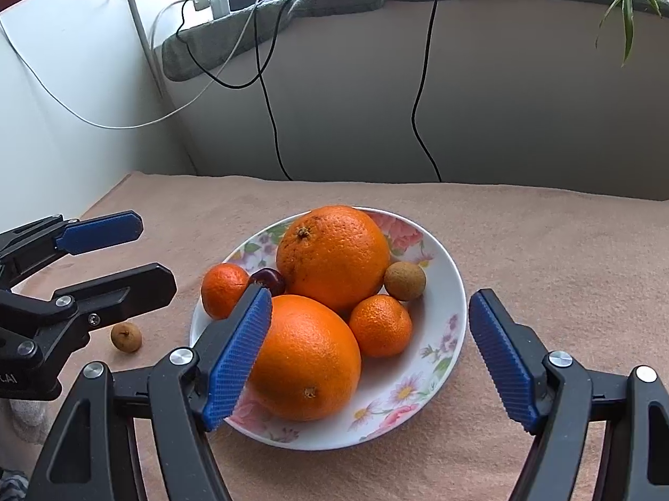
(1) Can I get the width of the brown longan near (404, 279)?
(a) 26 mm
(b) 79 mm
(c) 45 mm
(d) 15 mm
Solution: (a) 26 mm
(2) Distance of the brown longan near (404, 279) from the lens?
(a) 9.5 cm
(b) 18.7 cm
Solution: (b) 18.7 cm
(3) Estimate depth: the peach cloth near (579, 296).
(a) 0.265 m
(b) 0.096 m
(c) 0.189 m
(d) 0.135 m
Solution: (c) 0.189 m
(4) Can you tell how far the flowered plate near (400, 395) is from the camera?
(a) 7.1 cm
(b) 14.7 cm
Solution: (b) 14.7 cm
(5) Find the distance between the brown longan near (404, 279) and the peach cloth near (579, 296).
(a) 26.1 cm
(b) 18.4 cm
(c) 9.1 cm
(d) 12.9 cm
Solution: (d) 12.9 cm
